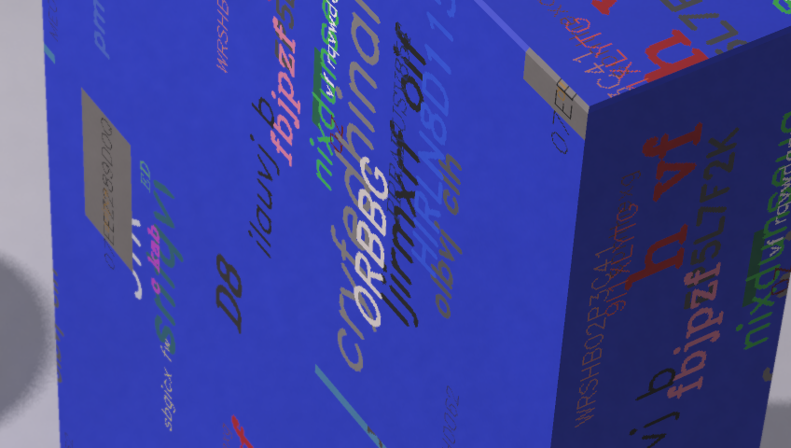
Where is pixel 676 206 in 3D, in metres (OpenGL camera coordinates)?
(0.052, 0.003, -0.592)

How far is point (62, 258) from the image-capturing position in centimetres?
82.1

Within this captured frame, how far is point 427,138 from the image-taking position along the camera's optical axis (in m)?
0.616

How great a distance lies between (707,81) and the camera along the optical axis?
0.573 m

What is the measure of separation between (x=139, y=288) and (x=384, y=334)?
5.11 inches

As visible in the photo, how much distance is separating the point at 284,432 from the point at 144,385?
7.9cm

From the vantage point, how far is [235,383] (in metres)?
0.747

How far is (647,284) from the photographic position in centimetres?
60.2

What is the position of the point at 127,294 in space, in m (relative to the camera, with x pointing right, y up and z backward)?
(-0.066, -0.017, -0.789)

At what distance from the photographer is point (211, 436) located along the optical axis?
773 mm

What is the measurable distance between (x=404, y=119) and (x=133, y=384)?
0.676 feet

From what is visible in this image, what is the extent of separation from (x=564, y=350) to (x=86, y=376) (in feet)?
0.861

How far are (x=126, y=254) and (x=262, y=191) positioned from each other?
0.308 feet

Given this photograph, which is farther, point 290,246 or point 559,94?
point 290,246

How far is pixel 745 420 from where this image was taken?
0.651 metres

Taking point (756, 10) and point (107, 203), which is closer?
point (756, 10)

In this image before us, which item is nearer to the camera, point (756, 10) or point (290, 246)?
point (756, 10)

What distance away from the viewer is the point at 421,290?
2.109 ft

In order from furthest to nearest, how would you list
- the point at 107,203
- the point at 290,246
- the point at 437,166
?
the point at 107,203, the point at 290,246, the point at 437,166

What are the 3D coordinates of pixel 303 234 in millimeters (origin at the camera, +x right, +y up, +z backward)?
(-20, -2, -683)

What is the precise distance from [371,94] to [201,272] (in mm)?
123

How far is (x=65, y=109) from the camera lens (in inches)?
30.74

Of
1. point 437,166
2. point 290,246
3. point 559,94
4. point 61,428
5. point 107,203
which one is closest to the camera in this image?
point 559,94
